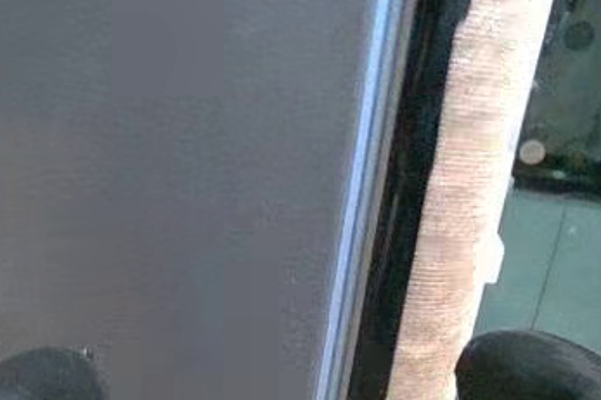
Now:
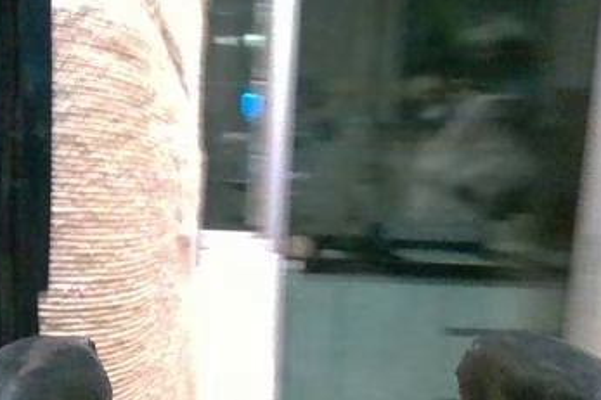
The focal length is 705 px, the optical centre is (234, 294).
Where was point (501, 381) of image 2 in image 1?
on the gripper
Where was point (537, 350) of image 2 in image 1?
on the gripper
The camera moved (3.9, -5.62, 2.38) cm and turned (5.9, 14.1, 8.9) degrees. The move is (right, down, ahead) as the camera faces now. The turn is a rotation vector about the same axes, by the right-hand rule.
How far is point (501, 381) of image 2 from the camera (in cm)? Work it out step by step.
In image 1: it moves with the camera, so can't triangulate
Depth ~ 8.8 cm
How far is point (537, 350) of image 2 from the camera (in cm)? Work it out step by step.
In image 1: it moves with the camera, so can't triangulate
Depth ~ 8.7 cm
